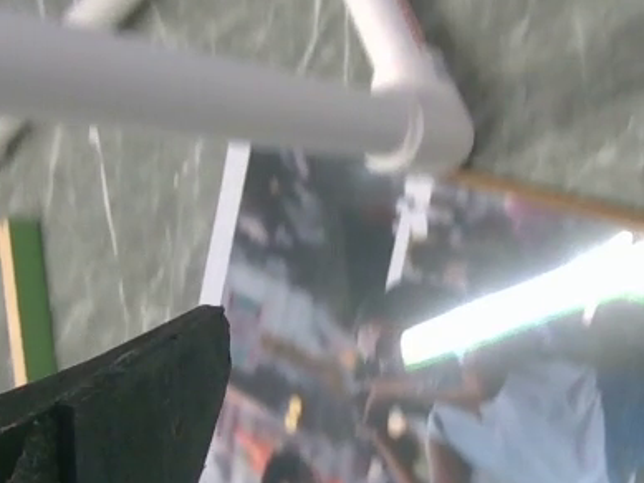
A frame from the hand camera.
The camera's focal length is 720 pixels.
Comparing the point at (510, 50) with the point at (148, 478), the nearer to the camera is the point at (148, 478).
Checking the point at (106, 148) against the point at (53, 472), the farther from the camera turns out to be the point at (106, 148).
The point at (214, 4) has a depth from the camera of 41.9 centimetres.
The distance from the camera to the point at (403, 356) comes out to 32.6 centimetres.
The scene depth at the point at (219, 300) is 41.1 centimetres.
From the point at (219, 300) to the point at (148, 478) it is 29.4 centimetres.
